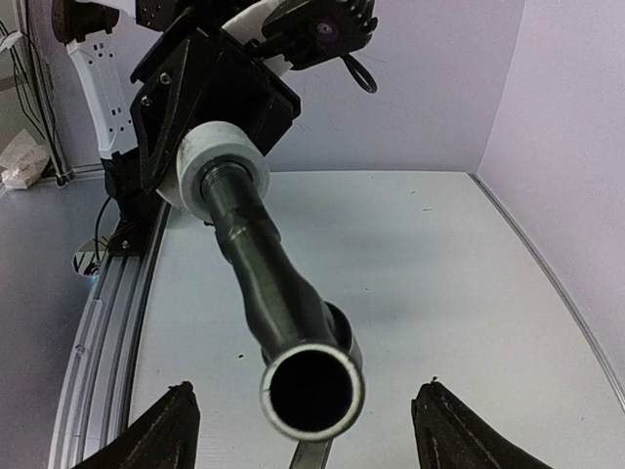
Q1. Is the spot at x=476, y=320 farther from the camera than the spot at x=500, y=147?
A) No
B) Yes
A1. A)

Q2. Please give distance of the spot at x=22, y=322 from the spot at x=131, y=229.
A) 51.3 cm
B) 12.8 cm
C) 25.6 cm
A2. C)

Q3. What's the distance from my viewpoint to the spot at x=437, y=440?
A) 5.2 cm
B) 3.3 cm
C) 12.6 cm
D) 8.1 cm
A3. D)

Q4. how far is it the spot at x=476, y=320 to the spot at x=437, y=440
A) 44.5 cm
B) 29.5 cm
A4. A)

